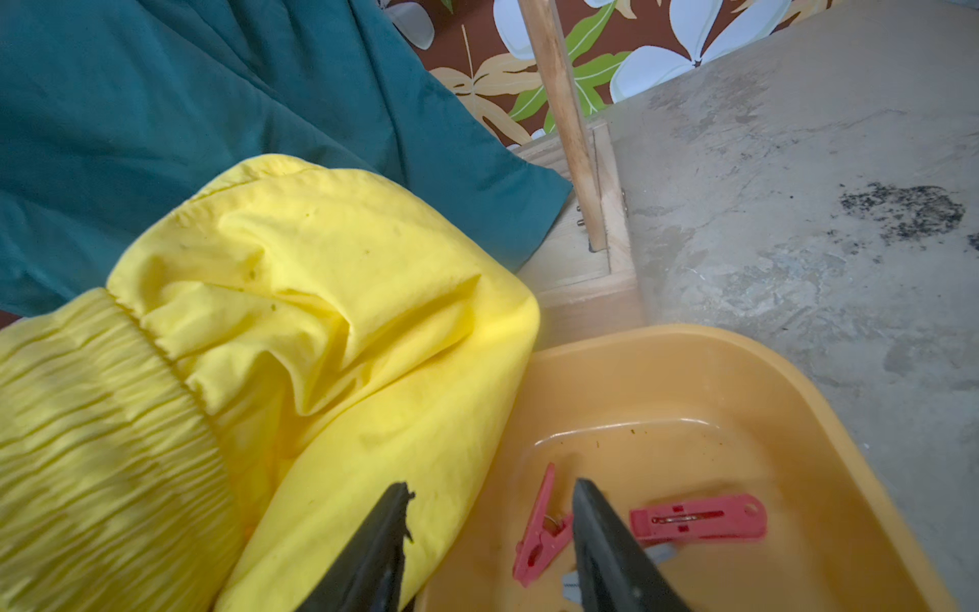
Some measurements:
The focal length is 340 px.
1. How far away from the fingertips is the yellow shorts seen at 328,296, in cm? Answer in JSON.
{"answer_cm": 9.3}
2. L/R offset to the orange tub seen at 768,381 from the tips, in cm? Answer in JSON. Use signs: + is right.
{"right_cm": 11.5}
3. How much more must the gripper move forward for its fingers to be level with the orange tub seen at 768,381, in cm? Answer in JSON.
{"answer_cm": 5.2}
